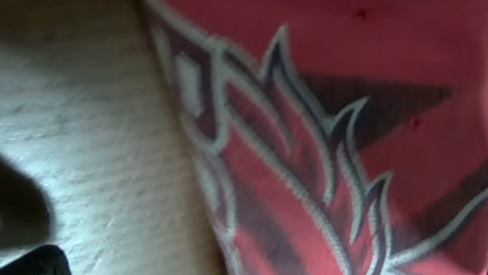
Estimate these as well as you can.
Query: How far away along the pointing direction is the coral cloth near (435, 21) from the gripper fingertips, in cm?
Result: 1.0 cm.
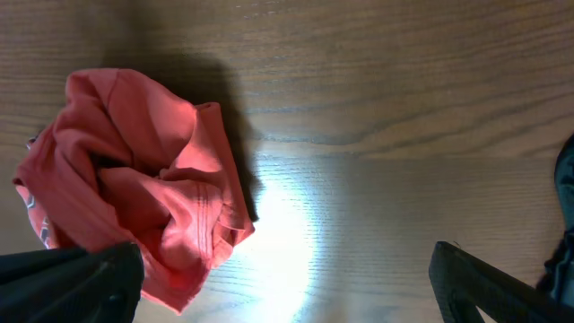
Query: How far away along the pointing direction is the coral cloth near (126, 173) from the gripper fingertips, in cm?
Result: 14.8 cm.
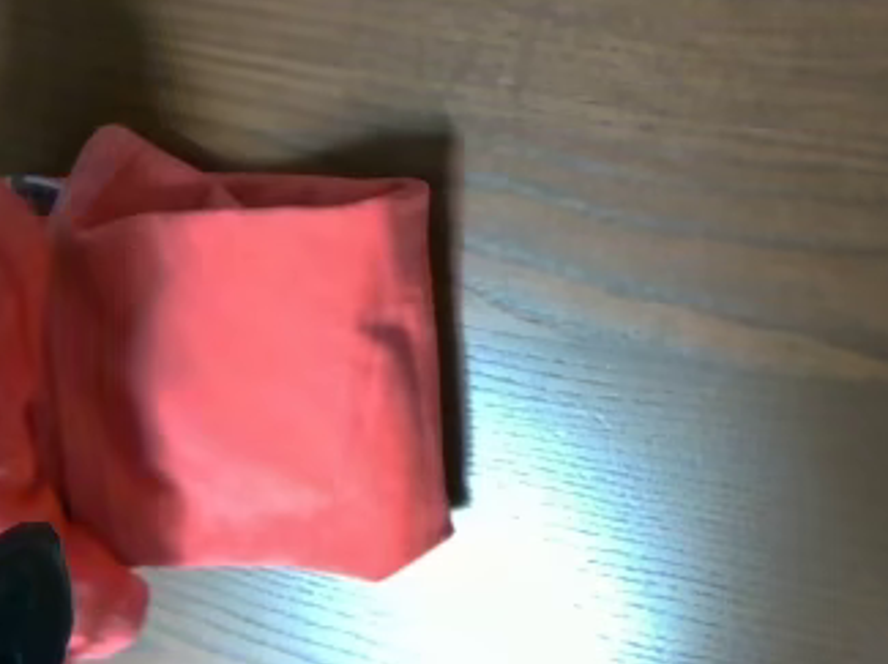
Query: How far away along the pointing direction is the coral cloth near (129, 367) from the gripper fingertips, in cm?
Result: 22.1 cm.
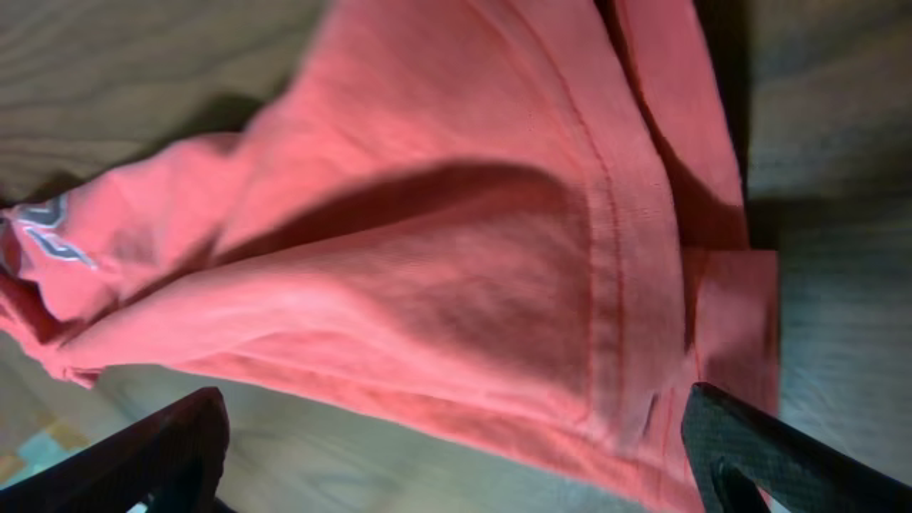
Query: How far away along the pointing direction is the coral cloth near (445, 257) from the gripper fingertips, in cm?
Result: 3.3 cm.
